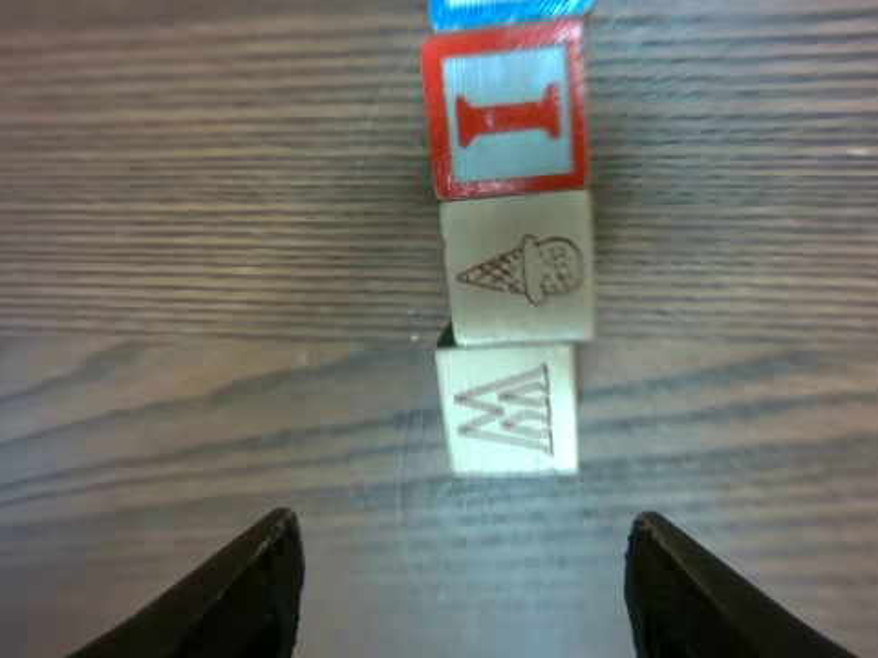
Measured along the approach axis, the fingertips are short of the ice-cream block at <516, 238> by 4.1 cm.
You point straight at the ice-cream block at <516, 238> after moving 1.1 cm right and 3.8 cm up.
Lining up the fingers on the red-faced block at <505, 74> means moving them 0.8 cm right and 6.8 cm up.
